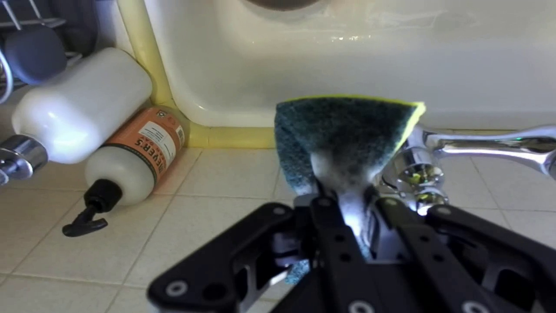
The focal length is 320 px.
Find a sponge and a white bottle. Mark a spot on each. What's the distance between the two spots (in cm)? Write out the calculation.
Sponge: pixel (342, 133), depth ≈ 14.3 cm
White bottle: pixel (72, 111), depth ≈ 27.1 cm
Difference in the image plane ≈ 20.7 cm
Depth difference = 27.1 − 14.3 = 12.8 cm
Total distance = √(difference in the image plane² + depth difference²) = √(20.7² + 12.8²) = 24.3 cm
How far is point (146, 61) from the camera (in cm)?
37.4
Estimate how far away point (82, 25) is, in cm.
32.0
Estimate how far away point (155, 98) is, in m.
0.395
